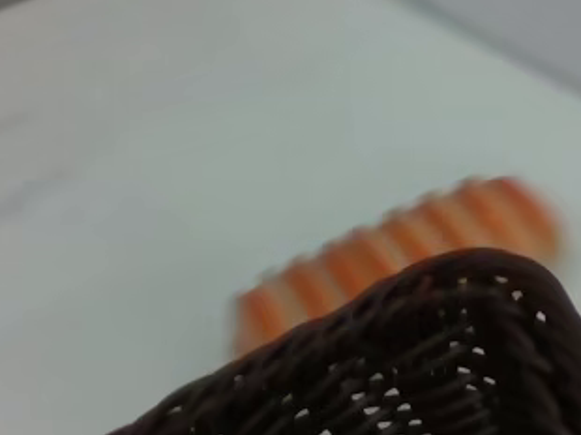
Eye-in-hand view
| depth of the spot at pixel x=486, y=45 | 25 inches. |
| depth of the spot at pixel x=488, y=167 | 22 inches. |
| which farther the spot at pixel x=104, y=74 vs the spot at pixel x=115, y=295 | The spot at pixel x=104, y=74. |
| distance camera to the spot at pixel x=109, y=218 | 23 inches. |
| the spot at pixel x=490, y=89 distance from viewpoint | 24 inches. |
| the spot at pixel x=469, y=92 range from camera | 24 inches. |
